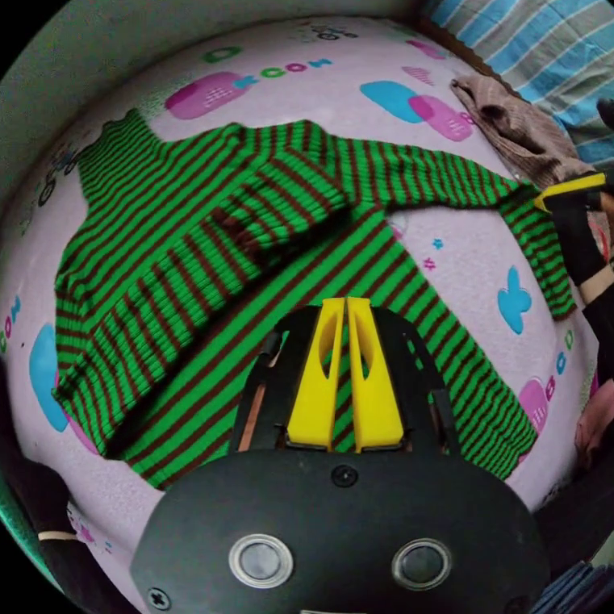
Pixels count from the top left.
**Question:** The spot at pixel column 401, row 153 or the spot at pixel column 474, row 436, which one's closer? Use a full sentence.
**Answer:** In this photo, of the spot at pixel column 474, row 436 and the spot at pixel column 401, row 153, the one closer to the camera is the spot at pixel column 474, row 436.

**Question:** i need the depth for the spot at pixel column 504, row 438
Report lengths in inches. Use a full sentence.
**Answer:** The camera sees the spot at pixel column 504, row 438 at a depth of 7.2 inches.

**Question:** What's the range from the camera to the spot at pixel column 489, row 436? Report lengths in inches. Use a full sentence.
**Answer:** The spot at pixel column 489, row 436 has a depth from the camera of 7.2 inches.

